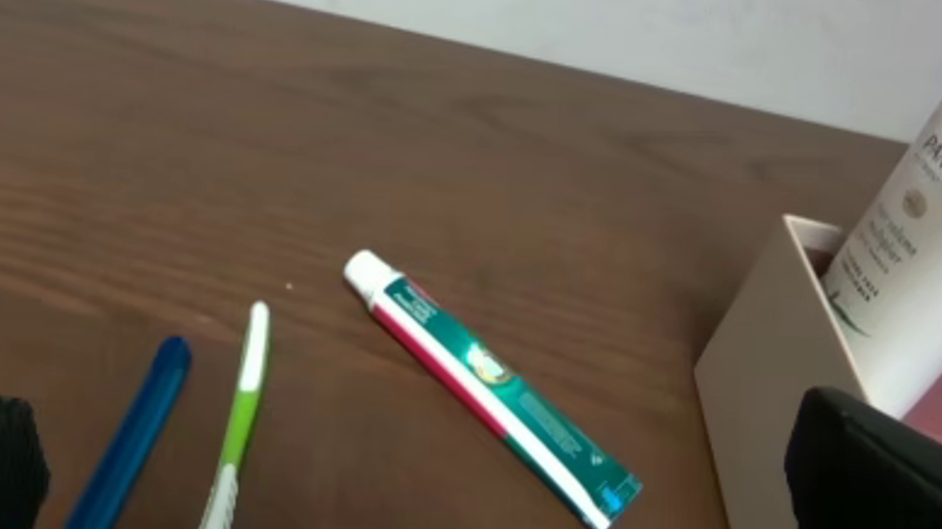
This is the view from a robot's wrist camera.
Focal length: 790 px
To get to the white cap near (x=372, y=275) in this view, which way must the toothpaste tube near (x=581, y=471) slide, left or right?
left

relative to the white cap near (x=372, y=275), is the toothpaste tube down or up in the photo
down

